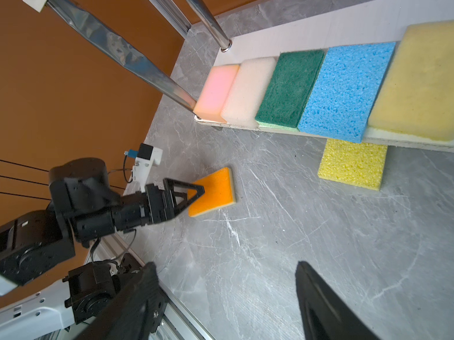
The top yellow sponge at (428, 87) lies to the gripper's right.
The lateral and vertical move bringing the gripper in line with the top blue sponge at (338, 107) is 14.6 cm to the right and 3.1 cm up.
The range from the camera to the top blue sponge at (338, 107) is 24.9 cm.
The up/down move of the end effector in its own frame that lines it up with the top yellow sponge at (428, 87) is 5.9 cm up.
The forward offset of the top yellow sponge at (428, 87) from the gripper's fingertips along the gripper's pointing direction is 14.4 cm.
